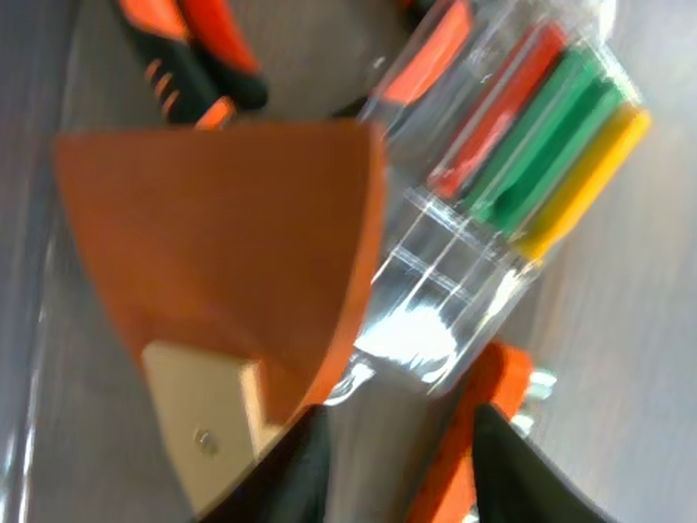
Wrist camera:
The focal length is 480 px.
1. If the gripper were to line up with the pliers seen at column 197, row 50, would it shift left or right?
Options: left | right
left
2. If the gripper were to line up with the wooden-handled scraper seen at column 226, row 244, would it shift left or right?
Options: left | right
left
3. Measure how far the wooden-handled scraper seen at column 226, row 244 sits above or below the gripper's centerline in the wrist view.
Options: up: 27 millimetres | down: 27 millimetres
up: 27 millimetres
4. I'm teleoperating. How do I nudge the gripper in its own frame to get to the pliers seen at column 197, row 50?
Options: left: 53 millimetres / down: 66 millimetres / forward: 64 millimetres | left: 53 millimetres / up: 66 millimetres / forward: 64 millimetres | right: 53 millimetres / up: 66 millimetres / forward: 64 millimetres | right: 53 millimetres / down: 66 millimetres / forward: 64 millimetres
left: 53 millimetres / up: 66 millimetres / forward: 64 millimetres
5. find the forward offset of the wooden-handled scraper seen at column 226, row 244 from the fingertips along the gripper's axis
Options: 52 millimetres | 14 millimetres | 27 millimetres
27 millimetres
